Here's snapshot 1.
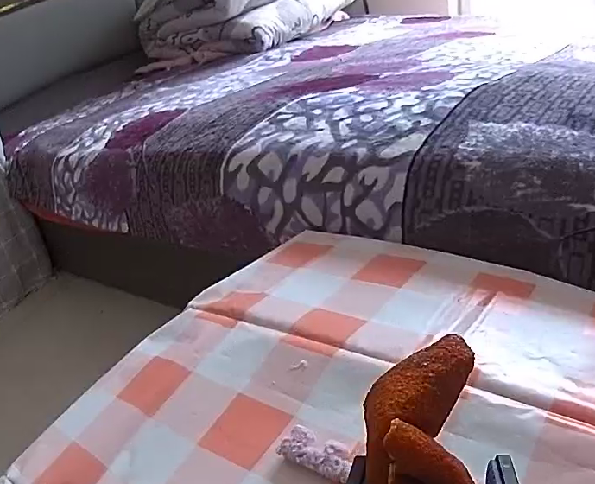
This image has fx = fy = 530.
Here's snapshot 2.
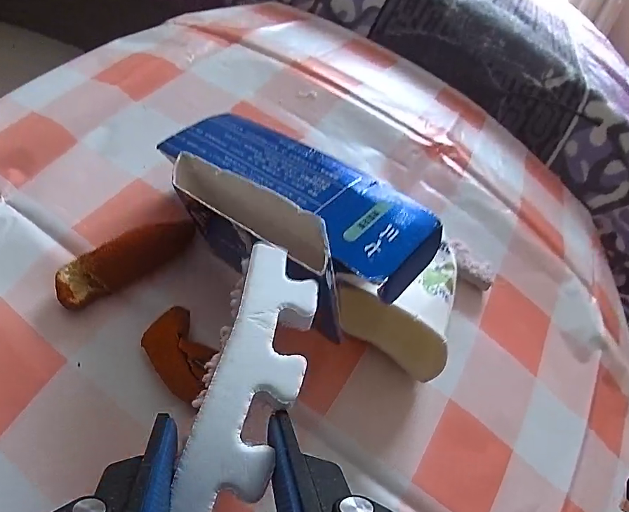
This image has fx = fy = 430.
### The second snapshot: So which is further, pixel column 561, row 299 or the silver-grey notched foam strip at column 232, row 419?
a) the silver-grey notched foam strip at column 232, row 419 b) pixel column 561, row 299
b

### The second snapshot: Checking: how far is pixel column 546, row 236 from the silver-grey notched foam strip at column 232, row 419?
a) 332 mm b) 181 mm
a

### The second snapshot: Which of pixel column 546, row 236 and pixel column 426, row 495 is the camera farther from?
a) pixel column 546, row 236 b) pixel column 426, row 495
a

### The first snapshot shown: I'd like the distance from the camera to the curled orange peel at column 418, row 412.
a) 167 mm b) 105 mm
b

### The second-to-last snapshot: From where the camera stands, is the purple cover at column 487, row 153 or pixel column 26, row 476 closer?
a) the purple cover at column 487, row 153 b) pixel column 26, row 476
b

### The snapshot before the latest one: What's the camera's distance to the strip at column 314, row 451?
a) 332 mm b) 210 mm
a

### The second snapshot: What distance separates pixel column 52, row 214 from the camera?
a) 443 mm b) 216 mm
b

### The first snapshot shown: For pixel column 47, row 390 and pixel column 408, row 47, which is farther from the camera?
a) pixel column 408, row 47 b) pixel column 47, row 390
a

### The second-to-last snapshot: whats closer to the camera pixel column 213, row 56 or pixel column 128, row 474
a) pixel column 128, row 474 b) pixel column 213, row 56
a

